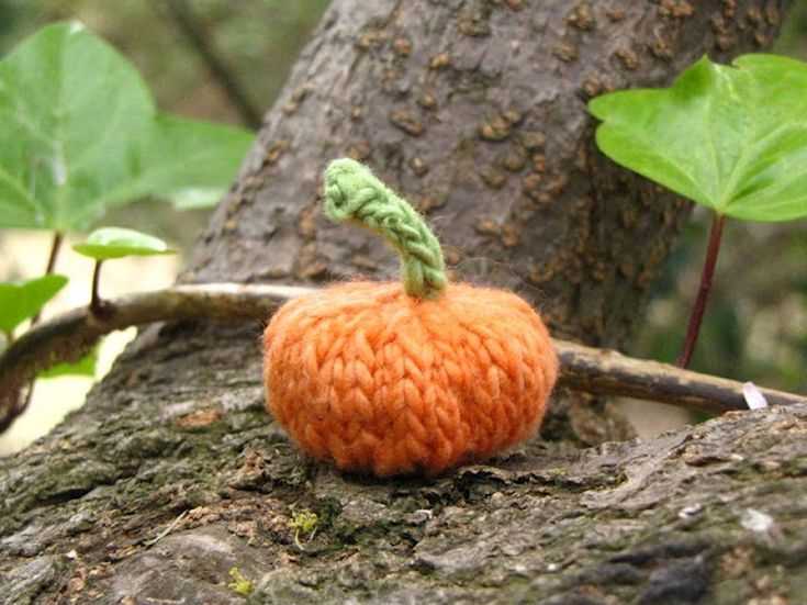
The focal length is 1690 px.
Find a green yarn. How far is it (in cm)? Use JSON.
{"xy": [388, 223], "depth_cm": 32.9}
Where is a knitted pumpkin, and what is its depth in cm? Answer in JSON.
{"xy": [404, 355], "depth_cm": 33.1}
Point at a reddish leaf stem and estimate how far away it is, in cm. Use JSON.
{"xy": [703, 290], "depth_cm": 38.5}
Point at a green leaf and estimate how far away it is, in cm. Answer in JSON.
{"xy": [120, 244], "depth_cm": 37.3}
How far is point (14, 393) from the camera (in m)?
0.446
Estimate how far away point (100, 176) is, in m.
0.457
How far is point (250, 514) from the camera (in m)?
0.330
